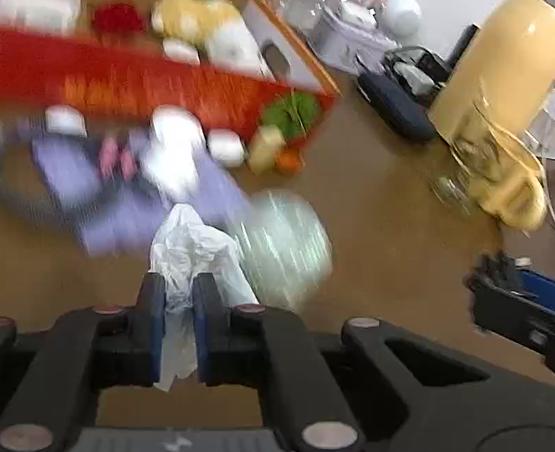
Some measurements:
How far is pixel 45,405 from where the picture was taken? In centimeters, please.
6.5 cm
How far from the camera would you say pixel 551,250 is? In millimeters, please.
637 mm
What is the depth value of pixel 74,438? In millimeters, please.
62 mm
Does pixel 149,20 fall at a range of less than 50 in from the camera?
yes
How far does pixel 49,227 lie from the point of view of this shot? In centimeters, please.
28.6 cm
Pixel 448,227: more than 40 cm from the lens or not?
yes
